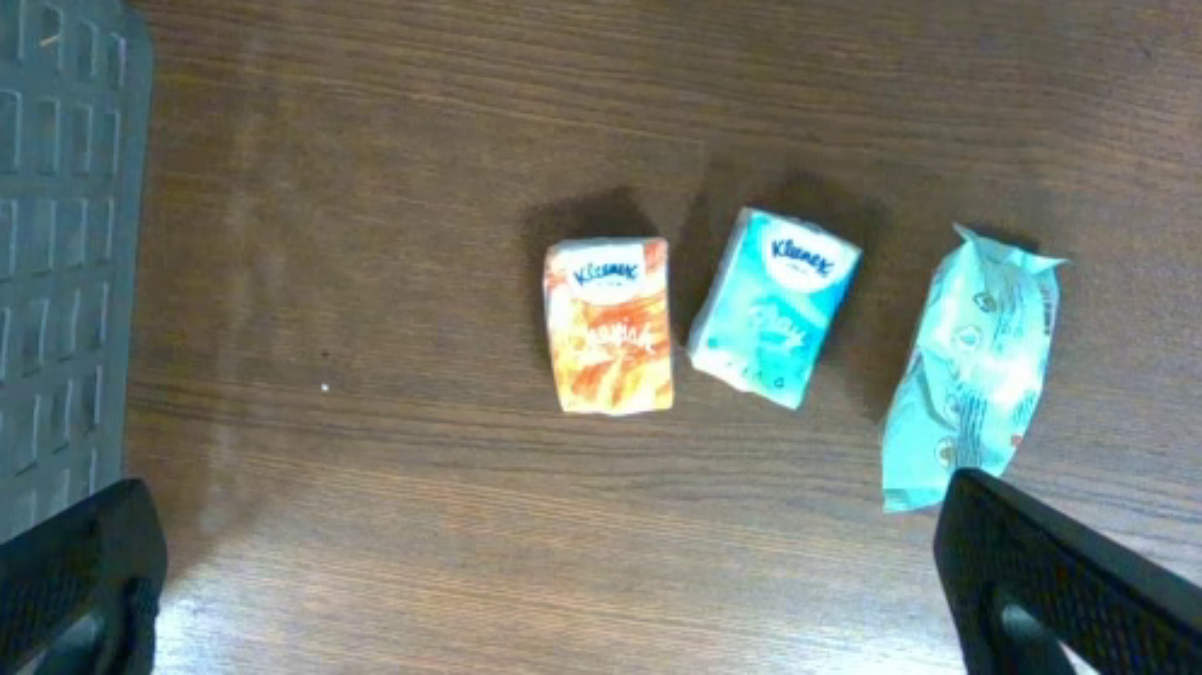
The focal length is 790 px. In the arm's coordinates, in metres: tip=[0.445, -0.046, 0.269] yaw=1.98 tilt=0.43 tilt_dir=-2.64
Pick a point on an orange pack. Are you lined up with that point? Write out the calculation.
Orange pack: pixel (605, 274)
Going straight down, the gripper lands at: (576, 304)
Offset right in the image: about 0.013 m
Offset up in the image: about 0.014 m
Image right, in the arm's axes = (cos(yaw), sin(yaw)) = (cos(1.98), sin(1.98)) = (-0.398, 0.917)
Image up, in the arm's axes = (-sin(yaw), cos(yaw)) = (-0.917, -0.398)
Move = offset right * image right + offset up * image up = 0.013 * (-0.398, 0.917) + 0.014 * (-0.917, -0.398) = (-0.018, 0.006) m
New position = tip + move = (0.445, -0.046) + (-0.018, 0.006) = (0.427, -0.040) m
Length of the move = sqrt((-0.018)^2 + 0.006^2) = 0.019 m
Lined up (within 0.02 m)? 0.019 < 0.02, so yes
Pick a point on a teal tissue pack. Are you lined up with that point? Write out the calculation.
Teal tissue pack: pixel (787, 267)
Going straight down, the gripper lands at: (576, 304)
Offset right in the image: about 0.091 m
Offset up in the image: about 0.018 m
Image right, in the arm's axes = (cos(yaw), sin(yaw)) = (cos(1.98), sin(1.98)) = (-0.398, 0.917)
Image up, in the arm's axes = (-sin(yaw), cos(yaw)) = (-0.917, -0.398)
Move = offset right * image right + offset up * image up = 0.091 * (-0.398, 0.917) + 0.018 * (-0.917, -0.398) = (-0.053, 0.076) m
New position = tip + move = (0.445, -0.046) + (-0.053, 0.076) = (0.392, 0.030) m
Length of the move = sqrt((-0.053)^2 + 0.076^2) = 0.093 m
Lined up (within 0.02 m)? 0.093 >= 0.02, so no
